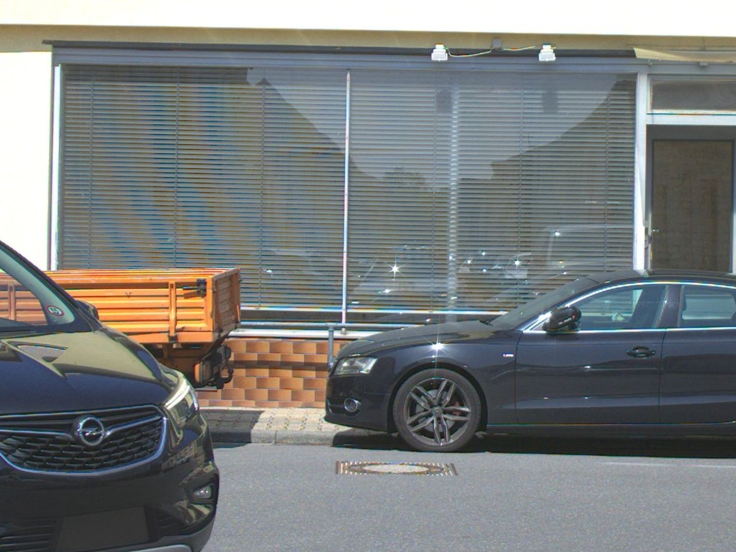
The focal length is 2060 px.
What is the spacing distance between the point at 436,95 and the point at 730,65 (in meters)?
2.59

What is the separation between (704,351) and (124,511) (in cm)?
793

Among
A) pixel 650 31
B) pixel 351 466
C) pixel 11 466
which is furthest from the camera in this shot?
pixel 650 31

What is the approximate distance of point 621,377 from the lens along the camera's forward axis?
1519 cm

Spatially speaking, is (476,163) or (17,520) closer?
(17,520)

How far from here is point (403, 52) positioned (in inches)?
713

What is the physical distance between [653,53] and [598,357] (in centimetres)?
399

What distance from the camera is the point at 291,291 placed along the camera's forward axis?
2225 centimetres

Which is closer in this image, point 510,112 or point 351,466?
point 351,466

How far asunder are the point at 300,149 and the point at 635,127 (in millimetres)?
2974

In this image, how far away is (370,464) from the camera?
13.8 metres

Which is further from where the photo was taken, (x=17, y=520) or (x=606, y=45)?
(x=606, y=45)

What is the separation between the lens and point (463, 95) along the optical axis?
1832cm

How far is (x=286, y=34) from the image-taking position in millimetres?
18146

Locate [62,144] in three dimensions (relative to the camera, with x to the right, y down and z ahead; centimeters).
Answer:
(-270, -116, 1822)

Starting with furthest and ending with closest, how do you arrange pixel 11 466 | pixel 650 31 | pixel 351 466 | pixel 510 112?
pixel 510 112, pixel 650 31, pixel 351 466, pixel 11 466

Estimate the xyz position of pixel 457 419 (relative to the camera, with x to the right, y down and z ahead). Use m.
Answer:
(0.66, 1.05, 15.27)

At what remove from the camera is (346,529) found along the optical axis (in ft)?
35.4

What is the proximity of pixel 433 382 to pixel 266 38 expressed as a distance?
168 inches

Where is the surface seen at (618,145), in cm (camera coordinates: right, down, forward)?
(270, -138, 2213)

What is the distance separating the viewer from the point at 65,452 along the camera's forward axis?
8.02 metres

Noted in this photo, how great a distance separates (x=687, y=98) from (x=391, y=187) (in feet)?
10.9

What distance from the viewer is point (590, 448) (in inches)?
656
